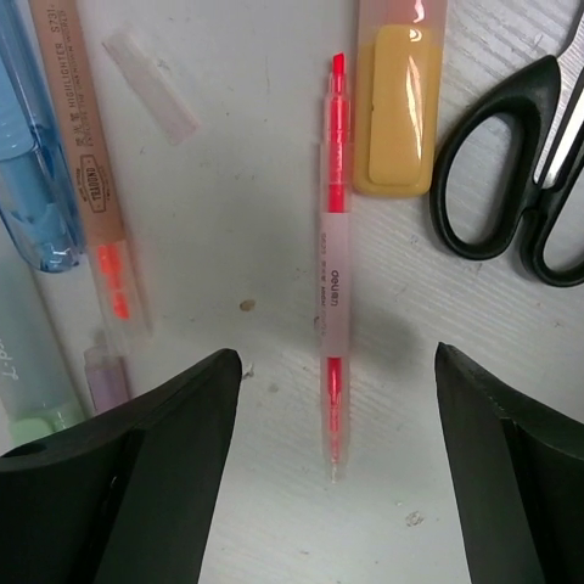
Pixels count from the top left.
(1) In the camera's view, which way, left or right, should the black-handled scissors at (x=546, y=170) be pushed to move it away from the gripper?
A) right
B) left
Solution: A
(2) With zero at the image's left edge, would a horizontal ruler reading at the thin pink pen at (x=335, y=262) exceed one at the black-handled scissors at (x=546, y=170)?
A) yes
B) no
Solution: B
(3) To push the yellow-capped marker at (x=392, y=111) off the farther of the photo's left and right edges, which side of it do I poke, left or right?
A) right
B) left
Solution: A
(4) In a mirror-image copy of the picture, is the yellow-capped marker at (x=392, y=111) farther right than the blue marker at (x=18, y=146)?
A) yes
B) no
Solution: B
